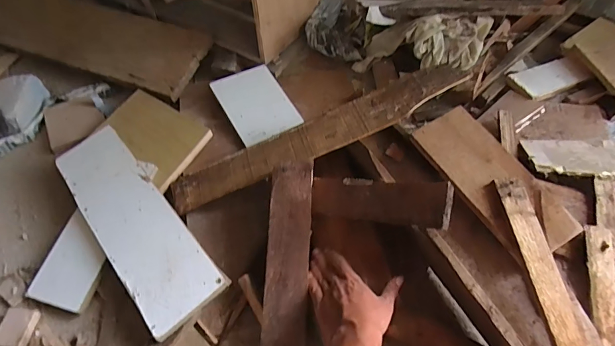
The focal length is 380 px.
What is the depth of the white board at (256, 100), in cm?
79.9
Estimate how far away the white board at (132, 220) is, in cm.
63.1
